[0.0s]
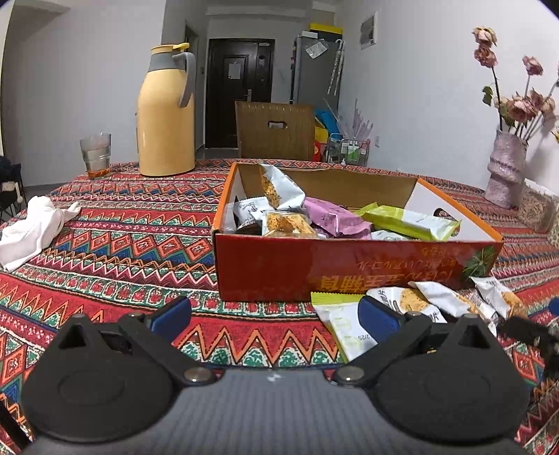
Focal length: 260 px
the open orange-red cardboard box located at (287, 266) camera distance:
209 mm
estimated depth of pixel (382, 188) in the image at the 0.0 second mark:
423 mm
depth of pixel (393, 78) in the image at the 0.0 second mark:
1502 mm
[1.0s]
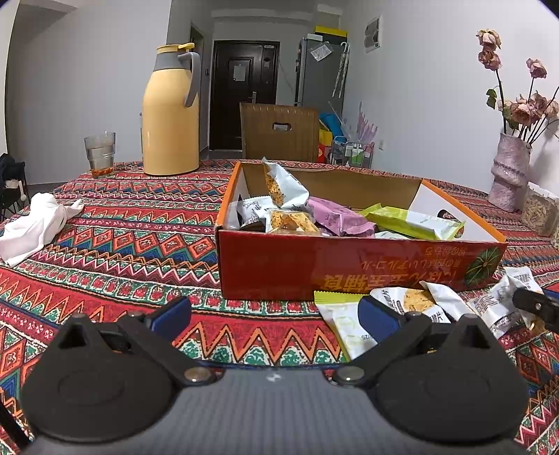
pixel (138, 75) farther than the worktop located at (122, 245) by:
1819 mm
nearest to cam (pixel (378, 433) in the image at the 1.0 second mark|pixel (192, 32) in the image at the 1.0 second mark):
Pixel (378, 433) in the image at the 1.0 second mark
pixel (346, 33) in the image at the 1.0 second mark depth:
2454 mm
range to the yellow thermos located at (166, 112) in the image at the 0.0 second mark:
487 mm
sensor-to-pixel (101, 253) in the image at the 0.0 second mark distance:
270 mm
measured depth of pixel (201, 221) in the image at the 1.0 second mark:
359 mm
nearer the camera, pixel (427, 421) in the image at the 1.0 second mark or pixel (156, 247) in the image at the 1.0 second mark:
Pixel (427, 421) in the image at the 1.0 second mark
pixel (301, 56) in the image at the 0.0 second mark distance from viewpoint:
2517 mm
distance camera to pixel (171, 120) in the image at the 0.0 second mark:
501 mm
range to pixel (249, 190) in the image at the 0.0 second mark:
411 mm
